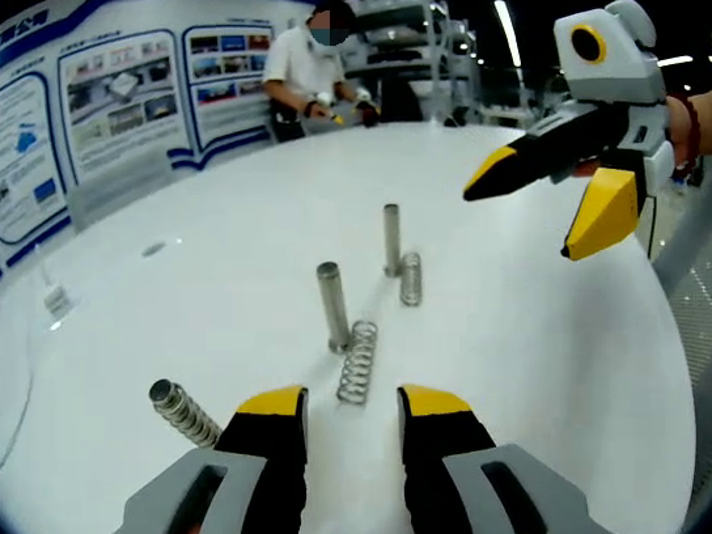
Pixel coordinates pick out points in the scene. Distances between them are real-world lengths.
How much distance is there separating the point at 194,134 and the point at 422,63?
1.894 metres

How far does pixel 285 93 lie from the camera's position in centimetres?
115.8

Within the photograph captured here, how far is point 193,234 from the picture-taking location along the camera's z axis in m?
0.349

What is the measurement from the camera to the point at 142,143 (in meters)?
1.390

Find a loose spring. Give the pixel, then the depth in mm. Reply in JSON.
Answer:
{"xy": [357, 360], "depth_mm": 155}

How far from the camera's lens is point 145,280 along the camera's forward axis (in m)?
0.257

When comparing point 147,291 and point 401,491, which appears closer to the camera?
point 401,491

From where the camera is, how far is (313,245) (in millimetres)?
282

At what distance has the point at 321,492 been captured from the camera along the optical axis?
9.2 cm

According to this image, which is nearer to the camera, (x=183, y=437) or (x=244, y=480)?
(x=244, y=480)

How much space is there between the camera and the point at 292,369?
15.5 cm

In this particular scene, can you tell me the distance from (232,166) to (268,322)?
0.826 metres

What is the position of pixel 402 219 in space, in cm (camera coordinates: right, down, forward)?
(5.4, -5.5, 31.5)

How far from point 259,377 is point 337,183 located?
0.383 meters

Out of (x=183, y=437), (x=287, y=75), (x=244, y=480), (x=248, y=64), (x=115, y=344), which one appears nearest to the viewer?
(x=244, y=480)

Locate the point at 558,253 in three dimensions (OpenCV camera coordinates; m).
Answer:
(0.200, -0.012, 0.222)

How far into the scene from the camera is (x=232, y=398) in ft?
0.450

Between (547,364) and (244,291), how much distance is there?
0.235m
